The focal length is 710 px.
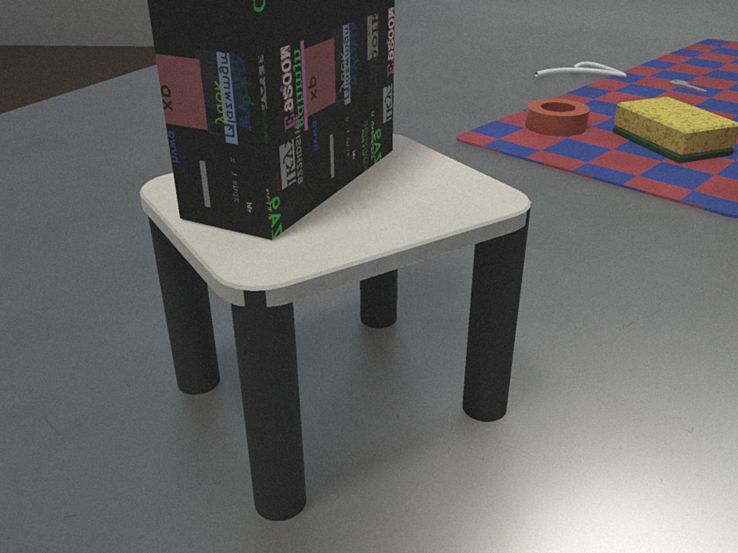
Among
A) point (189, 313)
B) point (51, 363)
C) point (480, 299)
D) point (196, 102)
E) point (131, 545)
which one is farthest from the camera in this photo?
point (51, 363)

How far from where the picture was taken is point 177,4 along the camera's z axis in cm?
21.8

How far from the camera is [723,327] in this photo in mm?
381

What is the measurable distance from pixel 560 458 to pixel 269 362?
0.455 feet

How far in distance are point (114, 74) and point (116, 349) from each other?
11.434 feet

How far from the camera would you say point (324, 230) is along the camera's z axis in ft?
0.83

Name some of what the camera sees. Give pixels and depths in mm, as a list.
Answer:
- sponge (676, 129): 583 mm

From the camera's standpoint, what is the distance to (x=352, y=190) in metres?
0.28

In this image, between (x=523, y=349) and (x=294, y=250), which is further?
(x=523, y=349)

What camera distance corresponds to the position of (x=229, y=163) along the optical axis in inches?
9.35

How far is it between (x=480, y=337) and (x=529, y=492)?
0.06m

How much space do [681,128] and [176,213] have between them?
1.523 feet

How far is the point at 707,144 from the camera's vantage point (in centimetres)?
58.8

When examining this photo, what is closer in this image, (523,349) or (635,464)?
(635,464)

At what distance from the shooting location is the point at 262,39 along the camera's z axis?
21.4cm

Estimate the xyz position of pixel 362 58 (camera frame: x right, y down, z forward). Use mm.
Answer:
(-3, -85, 276)

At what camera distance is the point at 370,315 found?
37.8cm

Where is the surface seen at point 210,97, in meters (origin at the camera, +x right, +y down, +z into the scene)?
(-0.051, -0.058, 0.229)
